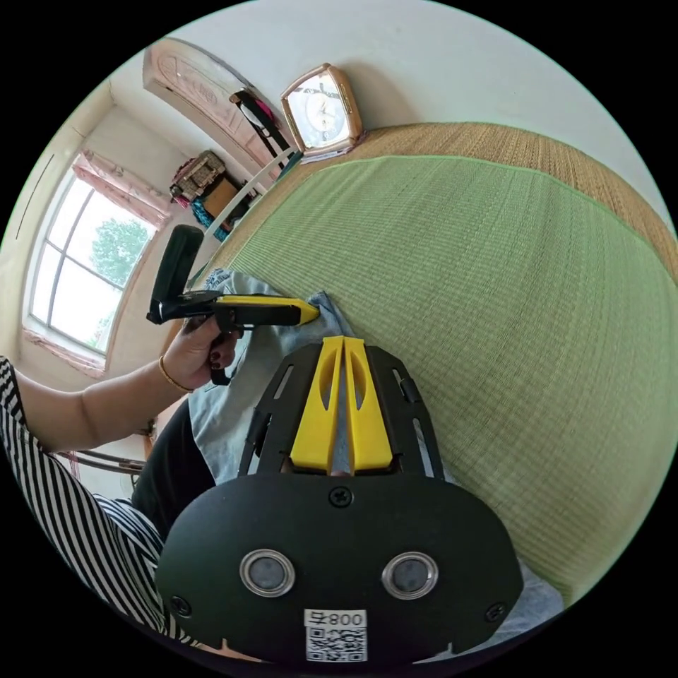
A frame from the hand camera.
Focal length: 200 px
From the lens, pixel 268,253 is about 43.3 centimetres away.
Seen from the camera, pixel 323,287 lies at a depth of 29.2 centimetres.
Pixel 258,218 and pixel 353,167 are 39.0 centimetres apart.
